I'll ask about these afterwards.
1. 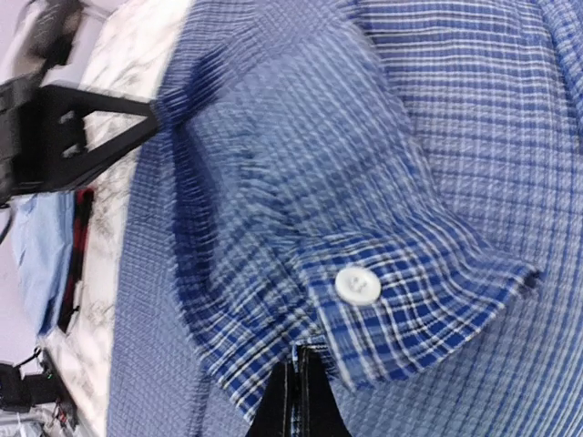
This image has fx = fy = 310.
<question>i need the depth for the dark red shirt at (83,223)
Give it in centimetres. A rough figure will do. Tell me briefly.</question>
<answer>Depth: 35 cm.</answer>
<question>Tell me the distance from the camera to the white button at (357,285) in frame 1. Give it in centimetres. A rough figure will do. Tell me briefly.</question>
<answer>About 12 cm from the camera.</answer>
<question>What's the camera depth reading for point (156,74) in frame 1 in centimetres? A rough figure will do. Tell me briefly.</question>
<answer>31 cm from the camera.</answer>
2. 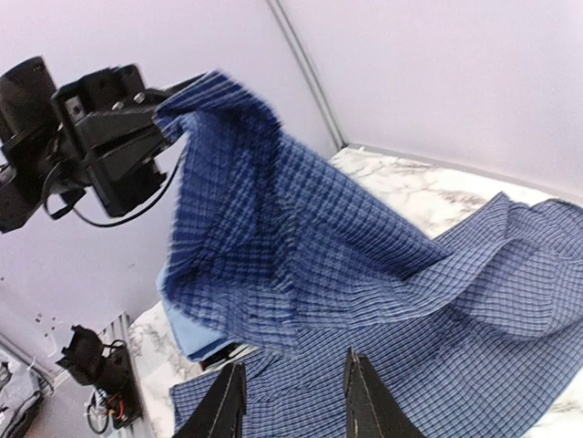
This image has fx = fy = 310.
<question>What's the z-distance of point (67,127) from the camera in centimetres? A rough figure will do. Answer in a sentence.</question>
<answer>It's about 17 cm away.</answer>
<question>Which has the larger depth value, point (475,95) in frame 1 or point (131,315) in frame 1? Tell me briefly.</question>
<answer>point (131,315) in frame 1</answer>
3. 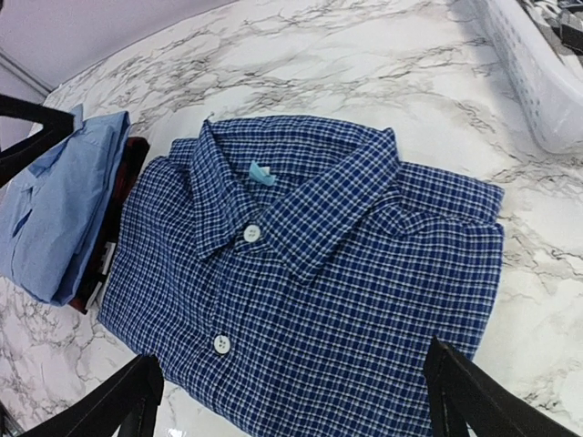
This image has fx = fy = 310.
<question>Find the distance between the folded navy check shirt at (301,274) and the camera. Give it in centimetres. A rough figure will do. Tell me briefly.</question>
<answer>Looks like 18 cm.</answer>
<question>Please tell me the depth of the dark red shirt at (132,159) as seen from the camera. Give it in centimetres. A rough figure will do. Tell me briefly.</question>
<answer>Depth: 33 cm.</answer>
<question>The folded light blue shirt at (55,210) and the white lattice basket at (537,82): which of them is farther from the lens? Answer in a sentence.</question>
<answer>That would be the folded light blue shirt.</answer>
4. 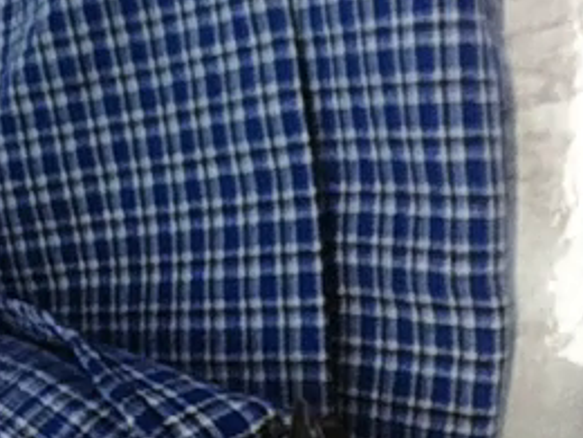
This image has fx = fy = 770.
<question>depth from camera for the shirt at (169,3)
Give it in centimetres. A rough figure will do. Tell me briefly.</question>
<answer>14 cm, roughly.</answer>
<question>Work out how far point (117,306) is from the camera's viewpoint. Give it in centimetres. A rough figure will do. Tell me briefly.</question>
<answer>Around 15 cm.</answer>
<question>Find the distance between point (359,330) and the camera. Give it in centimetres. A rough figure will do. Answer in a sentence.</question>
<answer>Its depth is about 13 cm.</answer>
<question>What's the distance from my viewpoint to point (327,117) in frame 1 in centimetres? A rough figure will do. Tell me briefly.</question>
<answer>About 15 cm.</answer>
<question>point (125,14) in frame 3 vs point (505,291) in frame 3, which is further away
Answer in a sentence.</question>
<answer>That's point (125,14) in frame 3.</answer>
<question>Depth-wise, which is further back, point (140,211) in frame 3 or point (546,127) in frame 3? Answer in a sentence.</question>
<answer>It would be point (140,211) in frame 3.</answer>
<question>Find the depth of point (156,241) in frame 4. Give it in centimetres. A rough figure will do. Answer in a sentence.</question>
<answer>Its depth is about 14 cm.</answer>
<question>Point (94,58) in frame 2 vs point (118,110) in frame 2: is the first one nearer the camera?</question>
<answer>nope</answer>
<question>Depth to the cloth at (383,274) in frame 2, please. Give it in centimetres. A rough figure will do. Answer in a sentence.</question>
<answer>That's 25 cm.</answer>
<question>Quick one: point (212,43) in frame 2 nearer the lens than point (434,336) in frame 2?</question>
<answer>nope</answer>
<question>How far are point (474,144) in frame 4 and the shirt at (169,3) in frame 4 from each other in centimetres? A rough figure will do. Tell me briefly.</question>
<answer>Close to 6 cm.</answer>
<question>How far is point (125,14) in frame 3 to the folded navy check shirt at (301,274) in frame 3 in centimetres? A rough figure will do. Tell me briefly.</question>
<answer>About 59 cm, straight-line.</answer>
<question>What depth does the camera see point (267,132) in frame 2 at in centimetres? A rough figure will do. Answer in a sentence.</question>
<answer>It's about 16 cm away.</answer>
